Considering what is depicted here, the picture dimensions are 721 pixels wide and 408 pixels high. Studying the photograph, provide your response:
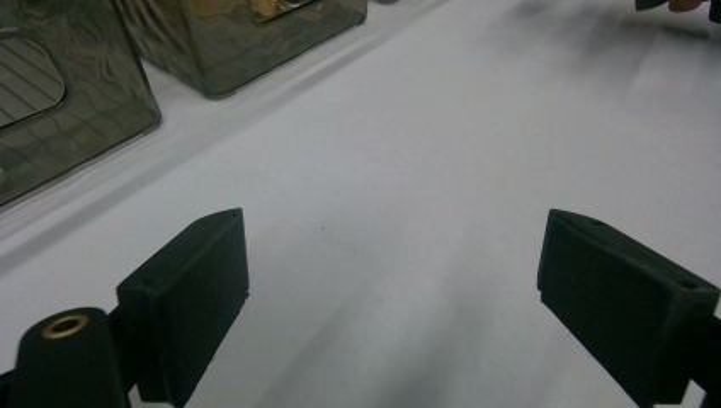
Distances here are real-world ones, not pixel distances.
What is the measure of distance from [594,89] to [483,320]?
195 mm

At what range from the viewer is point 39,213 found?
152 millimetres

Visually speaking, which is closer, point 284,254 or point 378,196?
point 284,254

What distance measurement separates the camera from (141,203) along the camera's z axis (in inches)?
6.27

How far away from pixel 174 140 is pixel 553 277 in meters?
0.179

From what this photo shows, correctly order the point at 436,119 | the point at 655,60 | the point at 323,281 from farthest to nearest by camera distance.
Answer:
1. the point at 655,60
2. the point at 436,119
3. the point at 323,281

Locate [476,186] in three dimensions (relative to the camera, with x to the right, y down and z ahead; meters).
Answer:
(0.057, -0.009, 0.180)

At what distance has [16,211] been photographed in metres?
0.152

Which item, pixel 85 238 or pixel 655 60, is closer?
pixel 85 238

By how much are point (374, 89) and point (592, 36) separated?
0.658 ft

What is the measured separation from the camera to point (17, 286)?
131 millimetres

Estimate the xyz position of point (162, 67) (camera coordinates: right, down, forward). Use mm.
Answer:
(-119, -83, 220)

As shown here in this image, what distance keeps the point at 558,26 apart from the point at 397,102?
0.187 metres

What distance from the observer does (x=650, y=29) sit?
1.009ft

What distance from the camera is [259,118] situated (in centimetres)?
20.1

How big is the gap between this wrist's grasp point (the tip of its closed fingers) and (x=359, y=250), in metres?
0.041

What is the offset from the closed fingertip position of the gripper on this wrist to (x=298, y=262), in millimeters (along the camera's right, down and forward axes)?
(-34, 15, 32)

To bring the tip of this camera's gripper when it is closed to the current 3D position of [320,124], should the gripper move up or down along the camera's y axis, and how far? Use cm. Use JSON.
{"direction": "up", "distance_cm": 5.1}

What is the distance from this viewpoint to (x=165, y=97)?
0.208 metres

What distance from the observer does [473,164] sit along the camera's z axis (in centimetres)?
19.0

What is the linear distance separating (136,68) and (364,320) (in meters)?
0.153

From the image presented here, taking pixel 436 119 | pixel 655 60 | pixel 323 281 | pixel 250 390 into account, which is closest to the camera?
pixel 250 390

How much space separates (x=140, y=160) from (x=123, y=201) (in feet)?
0.084

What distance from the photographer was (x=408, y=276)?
0.145m

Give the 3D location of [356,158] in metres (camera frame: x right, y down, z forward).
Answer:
(-0.002, -0.023, 0.186)

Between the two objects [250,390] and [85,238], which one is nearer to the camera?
[250,390]

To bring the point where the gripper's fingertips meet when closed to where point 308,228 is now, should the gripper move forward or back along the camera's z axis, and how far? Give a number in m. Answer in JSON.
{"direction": "forward", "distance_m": 0.043}
